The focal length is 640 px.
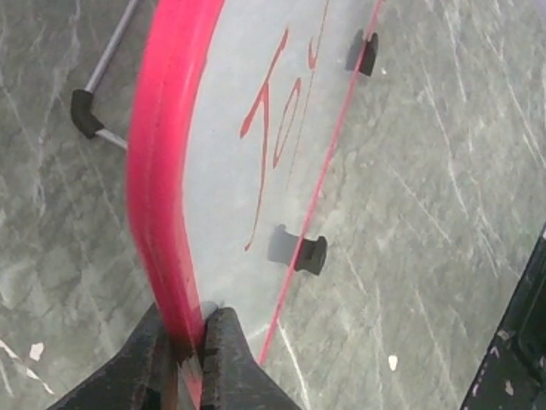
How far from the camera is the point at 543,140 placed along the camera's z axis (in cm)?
63.1

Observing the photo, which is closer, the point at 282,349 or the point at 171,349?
the point at 171,349

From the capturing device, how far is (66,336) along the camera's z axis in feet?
0.992

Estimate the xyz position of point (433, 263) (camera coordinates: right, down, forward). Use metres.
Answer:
(0.119, 0.045, 0.488)

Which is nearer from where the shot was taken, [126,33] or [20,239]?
[20,239]

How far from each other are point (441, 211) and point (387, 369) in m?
0.139

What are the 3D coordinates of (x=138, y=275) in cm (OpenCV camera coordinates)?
(-7.1, 3.8, 33.4)

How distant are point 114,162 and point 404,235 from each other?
9.01 inches

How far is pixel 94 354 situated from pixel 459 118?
0.372 meters

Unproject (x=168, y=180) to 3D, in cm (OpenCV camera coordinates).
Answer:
(-1.1, -0.3, 6.8)

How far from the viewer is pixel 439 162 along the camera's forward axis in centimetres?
51.9

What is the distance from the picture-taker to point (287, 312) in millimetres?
391

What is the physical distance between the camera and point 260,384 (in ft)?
0.309

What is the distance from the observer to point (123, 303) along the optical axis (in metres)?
0.325

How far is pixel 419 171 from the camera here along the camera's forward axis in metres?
0.500

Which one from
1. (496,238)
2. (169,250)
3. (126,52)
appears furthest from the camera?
(496,238)

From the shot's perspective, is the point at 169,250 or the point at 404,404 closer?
the point at 169,250

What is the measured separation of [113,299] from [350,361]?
169 millimetres

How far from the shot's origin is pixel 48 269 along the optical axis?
0.304m

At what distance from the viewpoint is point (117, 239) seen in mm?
331

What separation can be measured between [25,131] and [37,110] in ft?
0.044

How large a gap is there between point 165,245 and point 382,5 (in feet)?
1.577

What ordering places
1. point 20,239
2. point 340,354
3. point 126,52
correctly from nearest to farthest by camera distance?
1. point 20,239
2. point 126,52
3. point 340,354
